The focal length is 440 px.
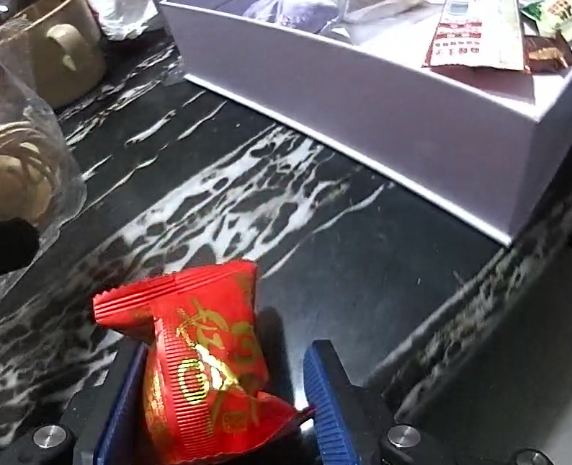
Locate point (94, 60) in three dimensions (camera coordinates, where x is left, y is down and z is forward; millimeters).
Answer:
(141, -131, 295)

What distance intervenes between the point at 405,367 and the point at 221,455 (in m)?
0.07

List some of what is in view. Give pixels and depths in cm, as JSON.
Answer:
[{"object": "small green packet", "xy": [568, 11], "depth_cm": 21.5}, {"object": "red packet", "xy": [208, 361], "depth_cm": 10.4}, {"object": "pale purple pouch", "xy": [295, 11], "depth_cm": 23.0}]

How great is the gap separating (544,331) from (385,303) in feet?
1.09

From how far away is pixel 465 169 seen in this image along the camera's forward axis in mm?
151

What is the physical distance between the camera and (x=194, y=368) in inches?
4.02

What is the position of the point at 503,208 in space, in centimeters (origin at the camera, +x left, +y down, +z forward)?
(-8.0, -0.9, 14.9)

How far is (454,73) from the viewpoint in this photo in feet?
0.70

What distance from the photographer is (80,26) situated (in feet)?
0.90

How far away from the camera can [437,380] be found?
0.460 feet

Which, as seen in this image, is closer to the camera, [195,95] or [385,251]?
[385,251]

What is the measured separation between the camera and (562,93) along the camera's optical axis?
4.73 inches

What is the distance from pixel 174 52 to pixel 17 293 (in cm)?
21.8

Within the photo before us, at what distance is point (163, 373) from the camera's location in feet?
0.33

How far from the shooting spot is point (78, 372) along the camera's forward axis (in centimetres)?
15.8

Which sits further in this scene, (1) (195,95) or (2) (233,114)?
(1) (195,95)

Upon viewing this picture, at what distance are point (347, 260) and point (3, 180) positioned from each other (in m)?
0.13

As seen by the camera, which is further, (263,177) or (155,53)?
(155,53)
